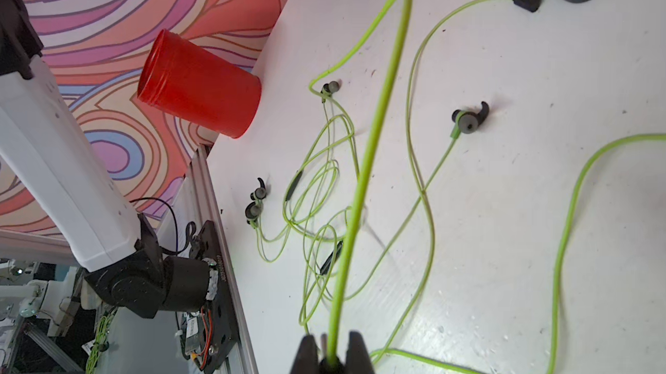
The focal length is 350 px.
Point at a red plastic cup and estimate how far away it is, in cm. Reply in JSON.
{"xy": [193, 84], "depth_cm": 49.3}
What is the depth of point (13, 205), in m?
0.608
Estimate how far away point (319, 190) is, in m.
0.368
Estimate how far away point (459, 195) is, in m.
0.246
